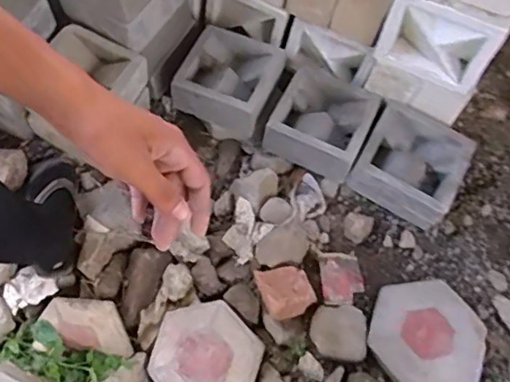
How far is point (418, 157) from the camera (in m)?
1.232
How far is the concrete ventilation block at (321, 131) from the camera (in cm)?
133.7
